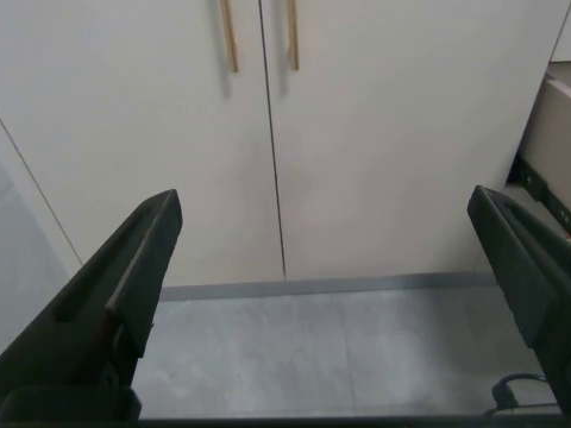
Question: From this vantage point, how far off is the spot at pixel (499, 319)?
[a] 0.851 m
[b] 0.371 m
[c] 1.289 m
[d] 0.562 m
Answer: a

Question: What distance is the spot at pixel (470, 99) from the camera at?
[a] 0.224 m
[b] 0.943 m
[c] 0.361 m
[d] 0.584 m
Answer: d

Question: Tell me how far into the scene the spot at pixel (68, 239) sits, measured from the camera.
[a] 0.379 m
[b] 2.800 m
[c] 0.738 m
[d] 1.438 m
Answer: c

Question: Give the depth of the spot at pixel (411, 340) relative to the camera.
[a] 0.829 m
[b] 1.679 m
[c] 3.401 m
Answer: a

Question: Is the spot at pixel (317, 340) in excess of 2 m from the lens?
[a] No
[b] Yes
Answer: a

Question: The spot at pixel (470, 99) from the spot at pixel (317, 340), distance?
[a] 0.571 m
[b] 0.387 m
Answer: a

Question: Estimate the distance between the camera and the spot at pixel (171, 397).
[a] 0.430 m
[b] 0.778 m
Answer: b

